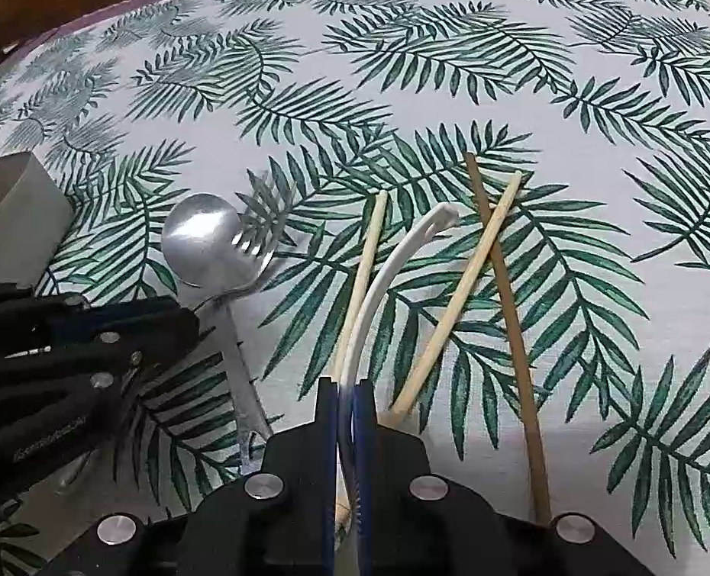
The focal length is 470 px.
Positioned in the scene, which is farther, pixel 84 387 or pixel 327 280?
pixel 327 280

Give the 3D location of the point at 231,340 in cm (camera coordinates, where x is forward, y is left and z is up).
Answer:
(19.7, 5.3, -2.3)

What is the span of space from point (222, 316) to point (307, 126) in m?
0.14

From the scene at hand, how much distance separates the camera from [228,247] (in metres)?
0.21

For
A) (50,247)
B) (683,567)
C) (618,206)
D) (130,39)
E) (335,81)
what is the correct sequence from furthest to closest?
(130,39) → (335,81) → (50,247) → (618,206) → (683,567)

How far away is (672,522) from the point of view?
0.12 meters

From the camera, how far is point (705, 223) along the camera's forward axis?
0.18 m

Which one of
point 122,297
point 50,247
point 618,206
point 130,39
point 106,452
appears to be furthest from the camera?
point 130,39

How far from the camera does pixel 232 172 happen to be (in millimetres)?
268

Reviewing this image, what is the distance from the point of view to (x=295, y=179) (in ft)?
0.82

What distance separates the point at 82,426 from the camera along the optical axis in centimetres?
10.9

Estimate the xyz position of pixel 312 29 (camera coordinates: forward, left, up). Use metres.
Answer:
(0.380, 0.037, 0.234)

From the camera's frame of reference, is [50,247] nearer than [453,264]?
No

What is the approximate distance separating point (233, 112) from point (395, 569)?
12.29 inches

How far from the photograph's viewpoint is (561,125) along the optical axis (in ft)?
0.79

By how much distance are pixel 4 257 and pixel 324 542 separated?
0.835 feet

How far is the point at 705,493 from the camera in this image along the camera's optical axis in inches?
4.71

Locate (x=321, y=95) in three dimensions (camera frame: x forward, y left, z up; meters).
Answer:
(0.302, 0.023, 0.131)

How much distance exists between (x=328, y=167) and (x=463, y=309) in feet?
0.38

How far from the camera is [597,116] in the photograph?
0.794 feet

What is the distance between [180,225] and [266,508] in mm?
172

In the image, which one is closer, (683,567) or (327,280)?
(683,567)

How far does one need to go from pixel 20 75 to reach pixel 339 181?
0.73m
